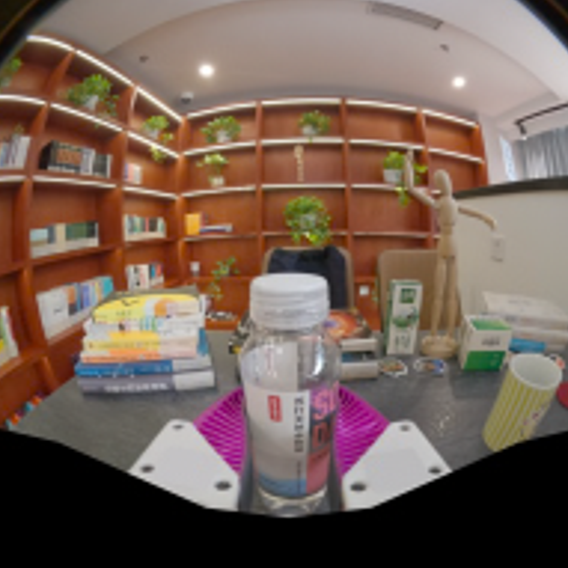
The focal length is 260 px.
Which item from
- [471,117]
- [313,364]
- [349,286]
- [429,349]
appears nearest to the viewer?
[313,364]

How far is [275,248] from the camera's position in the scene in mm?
1093

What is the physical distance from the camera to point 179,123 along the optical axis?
218.7cm

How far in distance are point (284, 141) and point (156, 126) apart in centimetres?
119.6

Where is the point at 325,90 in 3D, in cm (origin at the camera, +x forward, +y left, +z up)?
(200.1, -39.7, 189.8)

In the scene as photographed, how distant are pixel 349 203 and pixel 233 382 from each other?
2075mm

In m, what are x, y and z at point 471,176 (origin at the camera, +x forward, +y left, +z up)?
(2.074, -2.025, 1.159)

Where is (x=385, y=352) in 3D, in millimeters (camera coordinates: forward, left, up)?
(436, -183, -125)

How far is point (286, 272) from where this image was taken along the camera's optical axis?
3.439 feet

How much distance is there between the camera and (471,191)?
89.7 cm

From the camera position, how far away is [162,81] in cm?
162.4

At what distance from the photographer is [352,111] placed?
6.916 ft

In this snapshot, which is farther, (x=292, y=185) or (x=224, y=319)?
(x=224, y=319)

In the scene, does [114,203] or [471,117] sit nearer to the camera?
[114,203]

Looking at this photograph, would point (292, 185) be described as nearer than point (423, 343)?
No

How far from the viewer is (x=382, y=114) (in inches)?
81.98

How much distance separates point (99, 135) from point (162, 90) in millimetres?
939

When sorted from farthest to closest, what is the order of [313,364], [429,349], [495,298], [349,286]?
[349,286] → [495,298] → [429,349] → [313,364]

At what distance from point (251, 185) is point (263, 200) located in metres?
0.197

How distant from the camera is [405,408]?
0.916 feet

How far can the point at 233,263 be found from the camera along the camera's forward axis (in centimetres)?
258.4

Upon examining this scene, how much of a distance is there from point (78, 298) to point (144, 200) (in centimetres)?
123.2

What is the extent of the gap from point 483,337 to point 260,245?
2187 mm
